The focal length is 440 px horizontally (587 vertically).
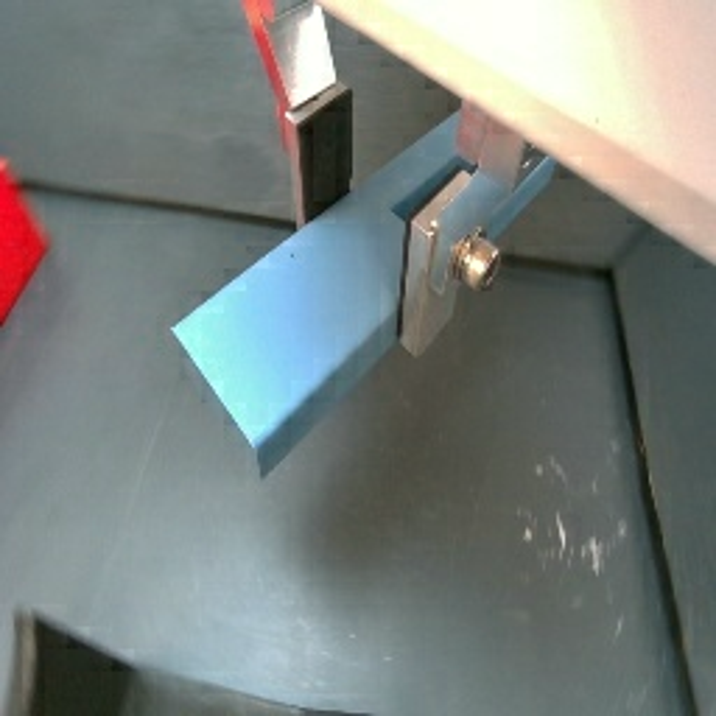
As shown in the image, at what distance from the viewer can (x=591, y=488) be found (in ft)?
0.70

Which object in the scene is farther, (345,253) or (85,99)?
(85,99)

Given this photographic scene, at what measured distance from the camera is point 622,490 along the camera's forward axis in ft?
0.70

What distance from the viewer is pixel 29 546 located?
0.21 meters

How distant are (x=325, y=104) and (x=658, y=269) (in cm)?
21.6

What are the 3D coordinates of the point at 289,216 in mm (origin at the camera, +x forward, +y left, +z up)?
(293, 41, 71)

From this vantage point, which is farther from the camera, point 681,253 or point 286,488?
point 681,253

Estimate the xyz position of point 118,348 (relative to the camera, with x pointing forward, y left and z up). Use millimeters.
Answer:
(258, 137, 4)

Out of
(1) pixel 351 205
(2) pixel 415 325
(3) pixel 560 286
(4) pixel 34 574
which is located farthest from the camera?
(3) pixel 560 286

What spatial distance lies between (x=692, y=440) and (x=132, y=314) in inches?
11.99

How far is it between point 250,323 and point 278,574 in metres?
0.11

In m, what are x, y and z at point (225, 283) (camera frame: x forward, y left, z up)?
(0.280, 0.080, 0.036)

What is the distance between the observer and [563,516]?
0.21 m

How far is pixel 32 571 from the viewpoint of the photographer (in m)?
0.20

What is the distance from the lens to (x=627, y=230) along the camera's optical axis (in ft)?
0.86

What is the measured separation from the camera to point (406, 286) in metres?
0.12

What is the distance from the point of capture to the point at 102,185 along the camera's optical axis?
31.3cm

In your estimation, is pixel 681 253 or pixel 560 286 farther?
pixel 560 286

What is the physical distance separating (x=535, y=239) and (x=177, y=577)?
0.25 m

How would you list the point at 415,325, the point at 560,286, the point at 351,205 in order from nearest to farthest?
the point at 415,325 → the point at 351,205 → the point at 560,286

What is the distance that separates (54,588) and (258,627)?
0.10 metres

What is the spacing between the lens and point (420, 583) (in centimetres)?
19.7

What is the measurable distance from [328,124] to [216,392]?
0.224ft
